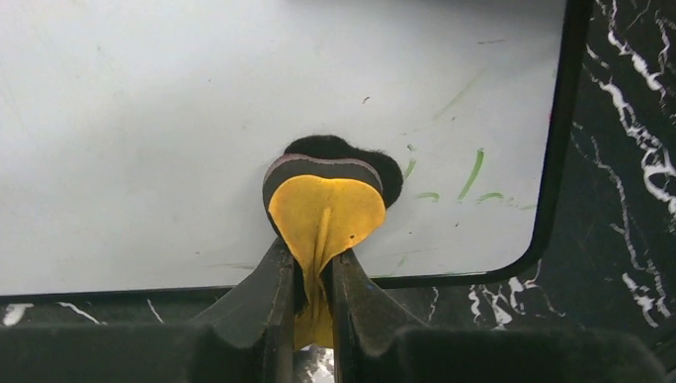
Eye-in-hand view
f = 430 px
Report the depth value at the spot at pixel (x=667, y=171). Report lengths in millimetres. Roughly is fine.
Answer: 297 mm
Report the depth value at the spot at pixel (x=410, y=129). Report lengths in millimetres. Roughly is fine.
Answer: 123 mm
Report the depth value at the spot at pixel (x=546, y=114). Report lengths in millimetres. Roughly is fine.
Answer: 120 mm
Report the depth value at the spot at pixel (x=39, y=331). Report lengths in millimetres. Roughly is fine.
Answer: 32 mm
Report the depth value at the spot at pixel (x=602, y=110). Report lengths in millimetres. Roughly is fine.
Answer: 297 mm
